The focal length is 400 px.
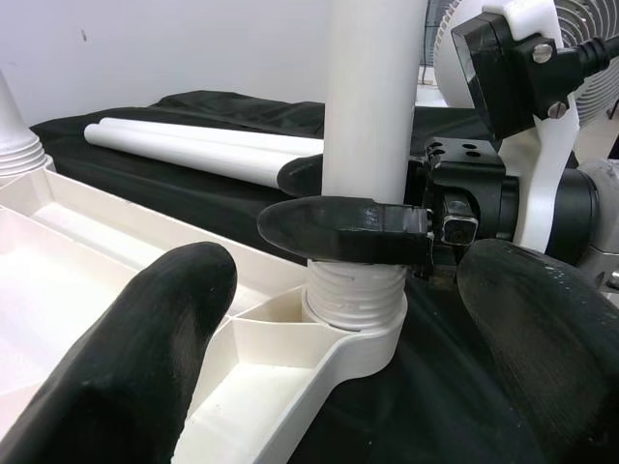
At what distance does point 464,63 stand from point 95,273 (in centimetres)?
26.0

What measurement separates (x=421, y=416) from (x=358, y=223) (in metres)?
0.119

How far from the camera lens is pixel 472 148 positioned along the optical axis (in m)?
0.178

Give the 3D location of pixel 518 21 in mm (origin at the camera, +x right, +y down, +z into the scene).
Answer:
(69, -69, 130)

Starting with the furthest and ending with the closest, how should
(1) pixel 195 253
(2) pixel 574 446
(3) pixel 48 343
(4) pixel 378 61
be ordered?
(3) pixel 48 343, (4) pixel 378 61, (1) pixel 195 253, (2) pixel 574 446

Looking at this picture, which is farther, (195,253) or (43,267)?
(43,267)

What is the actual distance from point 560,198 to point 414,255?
0.206 ft

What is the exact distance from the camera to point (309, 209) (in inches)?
6.44

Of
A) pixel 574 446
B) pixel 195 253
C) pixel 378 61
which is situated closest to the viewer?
pixel 574 446

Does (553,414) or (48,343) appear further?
(48,343)

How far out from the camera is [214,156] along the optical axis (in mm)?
382

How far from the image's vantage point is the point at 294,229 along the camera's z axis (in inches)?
6.59

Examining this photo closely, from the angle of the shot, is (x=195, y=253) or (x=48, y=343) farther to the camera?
(x=48, y=343)

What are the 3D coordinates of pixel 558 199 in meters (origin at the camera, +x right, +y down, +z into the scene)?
(0.099, -0.012, 0.157)

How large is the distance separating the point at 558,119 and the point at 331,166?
0.088 meters

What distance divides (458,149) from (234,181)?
261mm

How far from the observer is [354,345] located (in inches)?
7.97

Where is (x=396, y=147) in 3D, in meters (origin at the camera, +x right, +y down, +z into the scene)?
(0.035, -0.035, 0.164)

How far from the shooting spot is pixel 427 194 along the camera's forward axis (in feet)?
0.575

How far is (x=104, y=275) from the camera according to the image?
266 mm

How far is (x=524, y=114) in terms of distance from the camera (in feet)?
0.476

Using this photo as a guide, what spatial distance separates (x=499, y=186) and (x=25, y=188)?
1.277 feet

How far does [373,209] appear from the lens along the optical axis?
159 mm
